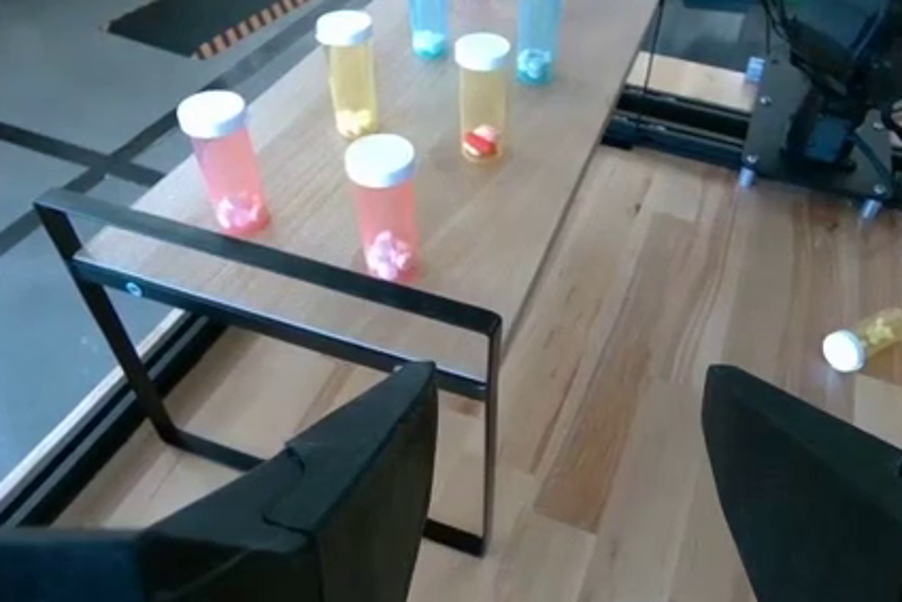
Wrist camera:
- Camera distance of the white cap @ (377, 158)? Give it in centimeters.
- 26.2 cm.
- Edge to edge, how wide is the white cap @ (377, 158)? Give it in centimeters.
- 2.6 cm.
